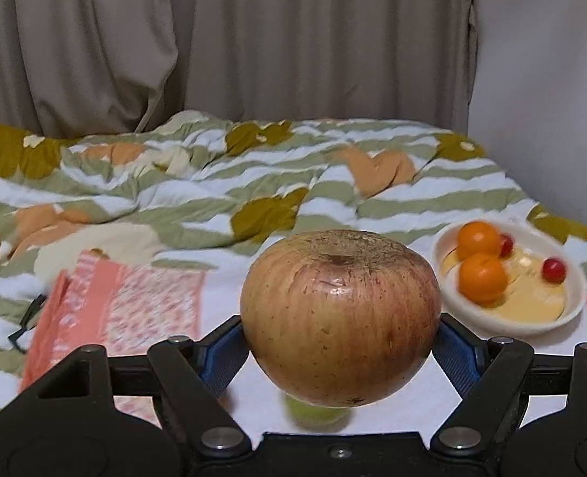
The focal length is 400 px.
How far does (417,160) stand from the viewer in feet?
3.598

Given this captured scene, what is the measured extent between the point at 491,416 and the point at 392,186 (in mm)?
1000

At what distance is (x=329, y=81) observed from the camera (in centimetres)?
144.6

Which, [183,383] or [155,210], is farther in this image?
[155,210]

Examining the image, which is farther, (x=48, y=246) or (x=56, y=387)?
(x=48, y=246)

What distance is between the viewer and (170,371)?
3.52 inches

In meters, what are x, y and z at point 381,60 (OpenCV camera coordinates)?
(0.327, -0.687, 1.425)

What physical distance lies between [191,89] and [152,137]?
0.934 ft

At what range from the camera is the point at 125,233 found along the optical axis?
0.812 m

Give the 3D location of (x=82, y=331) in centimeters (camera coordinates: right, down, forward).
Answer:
(-23.9, 10.3, 40.2)

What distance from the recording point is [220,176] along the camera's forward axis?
42.19 inches

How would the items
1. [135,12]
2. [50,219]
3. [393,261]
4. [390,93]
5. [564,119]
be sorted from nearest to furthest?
[393,261], [50,219], [564,119], [135,12], [390,93]

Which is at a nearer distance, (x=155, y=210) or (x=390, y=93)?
(x=155, y=210)

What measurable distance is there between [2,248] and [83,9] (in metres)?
0.835

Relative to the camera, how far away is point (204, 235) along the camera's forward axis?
2.772 ft

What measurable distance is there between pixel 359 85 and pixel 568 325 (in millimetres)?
1314

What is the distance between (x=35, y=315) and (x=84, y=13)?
1013mm

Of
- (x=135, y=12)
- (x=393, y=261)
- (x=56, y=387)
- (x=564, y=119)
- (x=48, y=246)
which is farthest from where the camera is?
(x=135, y=12)

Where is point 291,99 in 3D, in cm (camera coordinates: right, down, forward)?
(-1.6, -53.8, 150.2)

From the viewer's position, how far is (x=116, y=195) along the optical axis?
3.162ft

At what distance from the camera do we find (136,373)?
95 millimetres

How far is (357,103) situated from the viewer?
1532mm

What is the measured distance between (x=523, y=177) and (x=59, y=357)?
133.9cm
